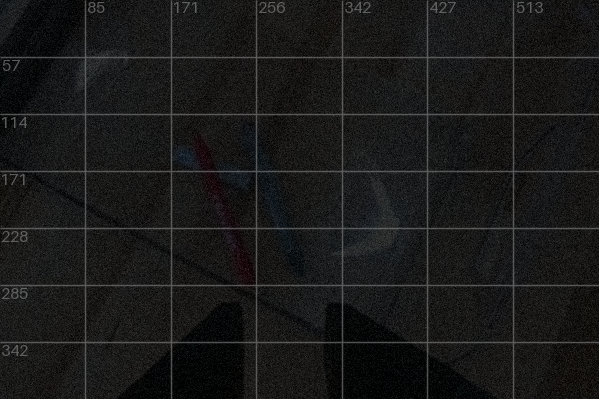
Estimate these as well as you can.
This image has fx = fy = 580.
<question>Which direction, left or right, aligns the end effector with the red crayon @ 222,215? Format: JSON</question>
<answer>{"estimate": "left"}</answer>
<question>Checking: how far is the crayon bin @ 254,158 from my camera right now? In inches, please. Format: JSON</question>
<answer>{"estimate_in": 12.6}</answer>
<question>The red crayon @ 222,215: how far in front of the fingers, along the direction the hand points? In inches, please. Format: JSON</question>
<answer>{"estimate_in": 7.8}</answer>
